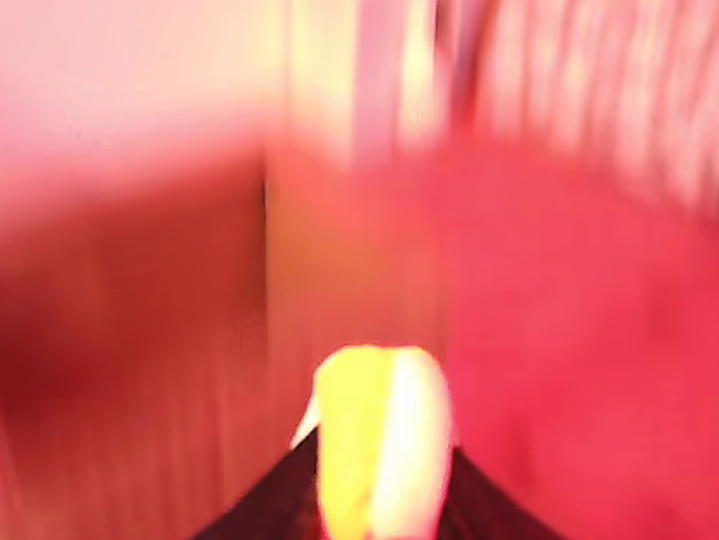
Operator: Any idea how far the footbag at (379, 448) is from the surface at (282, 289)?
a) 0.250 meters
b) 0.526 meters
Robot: a
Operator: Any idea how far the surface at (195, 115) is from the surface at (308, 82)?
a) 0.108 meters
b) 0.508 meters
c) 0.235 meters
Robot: a
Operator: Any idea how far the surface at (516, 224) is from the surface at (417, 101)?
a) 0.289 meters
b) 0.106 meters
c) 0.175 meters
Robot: c
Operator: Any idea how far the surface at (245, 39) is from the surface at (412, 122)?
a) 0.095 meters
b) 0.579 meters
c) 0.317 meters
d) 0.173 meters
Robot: d
